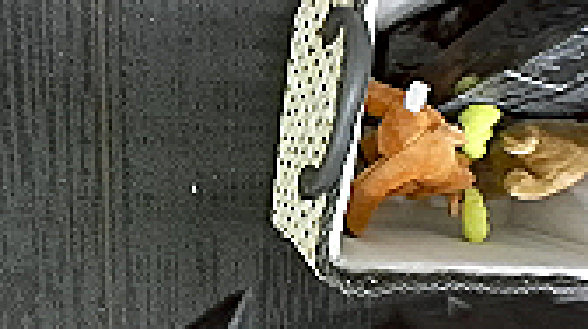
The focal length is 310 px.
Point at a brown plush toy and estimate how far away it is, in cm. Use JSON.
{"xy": [540, 148], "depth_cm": 33.6}
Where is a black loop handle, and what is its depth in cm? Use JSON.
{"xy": [316, 180], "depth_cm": 23.2}
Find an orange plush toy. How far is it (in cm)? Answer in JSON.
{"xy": [418, 169], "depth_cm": 30.6}
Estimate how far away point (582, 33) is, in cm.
23.0
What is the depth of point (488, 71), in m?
0.28
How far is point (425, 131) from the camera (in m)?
0.29
